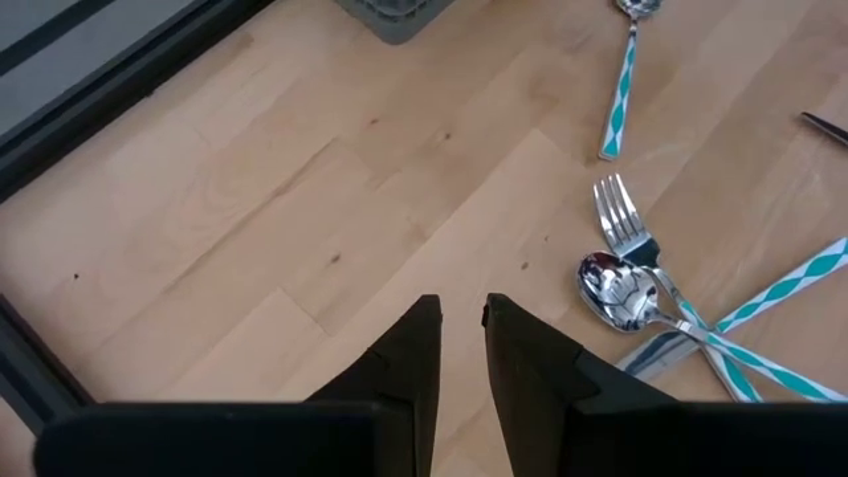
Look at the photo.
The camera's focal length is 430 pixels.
- To push the spoon at 616,285 away from the silverware at 819,125, which side of the spoon at 616,285 does my hand go on, left or right, from the camera's view?
(1) left
(2) right
- (2)
- Loading items starting from the right side of the image, is the patterned handle at 785,376 loaded after or before the fork at 631,243?
(1) after
(2) before
- (2)
- Suppose a toss meant for the patterned handle at 785,376 hit the fork at 631,243 instead. Did it go wide to the left or right of the target, as seen by the camera?
(1) left
(2) right
- (1)
- From the camera's view, to which side is the gripper displaced from the teal-and-white handled utensil at 669,346, left or right?
(1) right
(2) left
- (2)
- Which side of the frame, left or right, is free of the spoon at 616,285?
(1) right
(2) left
- (2)
- Turning the picture a quarter turn clockwise, is the teal-and-white handled utensil at 669,346 then below or above the silverware at 819,125?
(1) above
(2) below
- (1)
